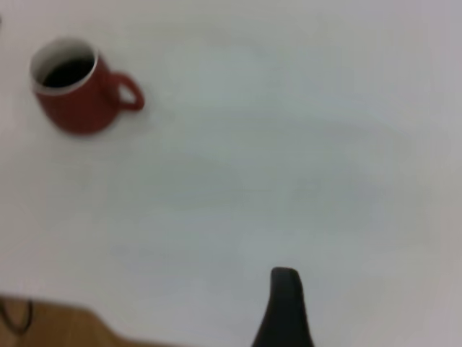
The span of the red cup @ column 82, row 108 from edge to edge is 8.9 centimeters.
